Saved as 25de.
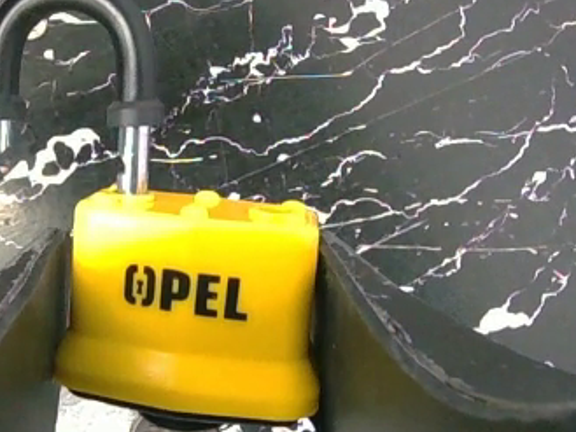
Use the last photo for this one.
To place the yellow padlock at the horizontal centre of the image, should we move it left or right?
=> right
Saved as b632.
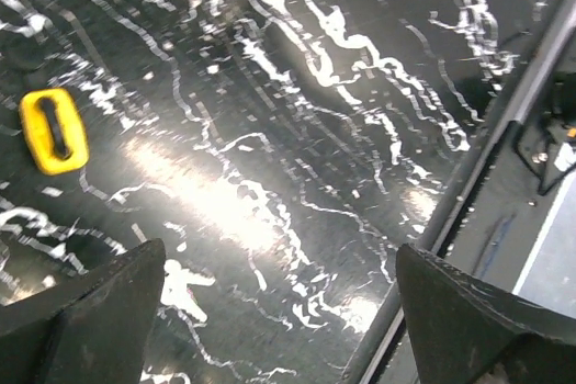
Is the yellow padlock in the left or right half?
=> left
